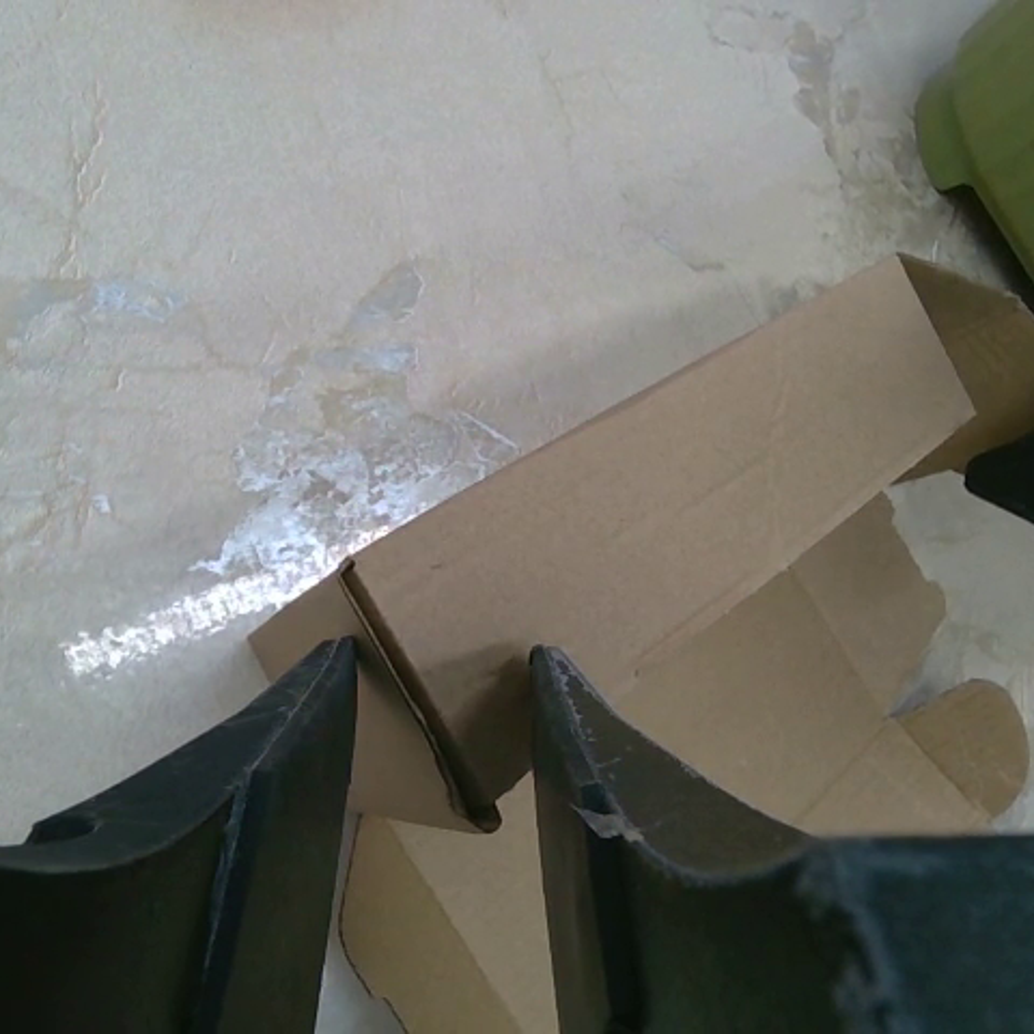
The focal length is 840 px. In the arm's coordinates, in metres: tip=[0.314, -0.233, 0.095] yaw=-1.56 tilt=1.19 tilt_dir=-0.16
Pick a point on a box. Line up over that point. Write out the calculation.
Box: pixel (701, 543)
Going straight down, the gripper lands at: (441, 662)
Gap right in the image ≈ 0.052 m
Gap up in the image ≈ 0.025 m
Image right, in the arm's axes = (cos(yaw), sin(yaw)) = (cos(-1.56), sin(-1.56)) = (0.011, -1.000)
Image up, in the arm's axes = (-sin(yaw), cos(yaw)) = (1.000, 0.011)
Move = gap right · image right + gap up · image up = 0.052 · (0.011, -1.000) + 0.025 · (1.000, 0.011) = (0.026, -0.052) m
Target = tip + move = (0.314, -0.233) + (0.026, -0.052) = (0.340, -0.285) m
Length of the move = √(0.026² + (-0.052)²) = 0.058 m
Lined up already (within 0.02 m)? 0.058 ≥ 0.02, so no
